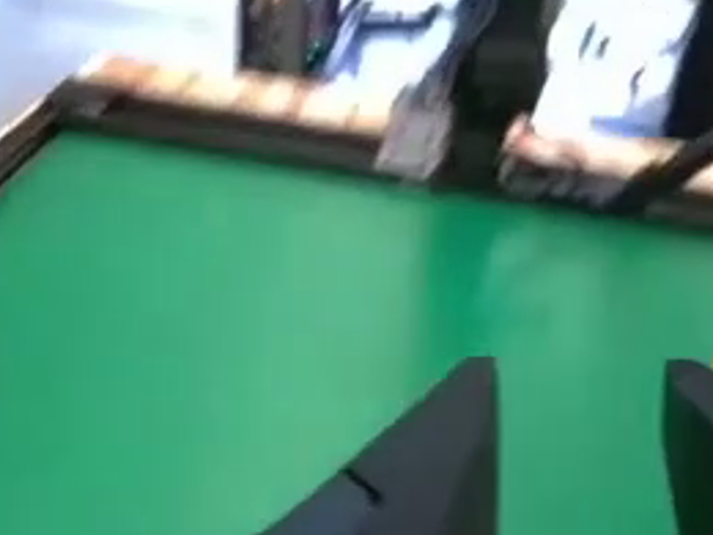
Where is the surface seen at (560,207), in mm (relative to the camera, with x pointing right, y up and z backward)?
(190, 56, -804)

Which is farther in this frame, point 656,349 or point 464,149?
point 464,149

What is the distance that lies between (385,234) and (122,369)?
0.252 meters

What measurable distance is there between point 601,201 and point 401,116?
0.202 metres

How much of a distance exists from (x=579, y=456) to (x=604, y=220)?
321 mm

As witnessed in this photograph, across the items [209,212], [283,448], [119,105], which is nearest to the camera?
[283,448]

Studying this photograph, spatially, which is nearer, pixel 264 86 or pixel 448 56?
pixel 448 56

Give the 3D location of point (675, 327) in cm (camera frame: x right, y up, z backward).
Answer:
(24.7, -4.7, -66.0)

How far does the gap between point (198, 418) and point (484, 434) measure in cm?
47.3

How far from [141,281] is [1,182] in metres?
0.172

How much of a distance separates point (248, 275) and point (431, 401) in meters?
0.585

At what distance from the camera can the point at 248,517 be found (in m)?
0.482

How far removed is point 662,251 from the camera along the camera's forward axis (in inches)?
29.87

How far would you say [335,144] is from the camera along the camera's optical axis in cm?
83.4

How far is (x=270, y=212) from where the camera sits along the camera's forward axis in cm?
75.2

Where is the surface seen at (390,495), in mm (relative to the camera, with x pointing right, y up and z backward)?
(3, -18, -71)

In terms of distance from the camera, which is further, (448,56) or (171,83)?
(171,83)

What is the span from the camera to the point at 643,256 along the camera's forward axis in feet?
2.463

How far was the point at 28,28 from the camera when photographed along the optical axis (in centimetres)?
325.2

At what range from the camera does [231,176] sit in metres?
0.797

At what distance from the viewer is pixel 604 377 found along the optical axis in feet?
1.981

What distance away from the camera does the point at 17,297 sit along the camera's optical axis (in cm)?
62.5

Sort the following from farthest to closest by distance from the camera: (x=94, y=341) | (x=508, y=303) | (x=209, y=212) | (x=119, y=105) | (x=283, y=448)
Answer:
(x=119, y=105)
(x=209, y=212)
(x=508, y=303)
(x=94, y=341)
(x=283, y=448)
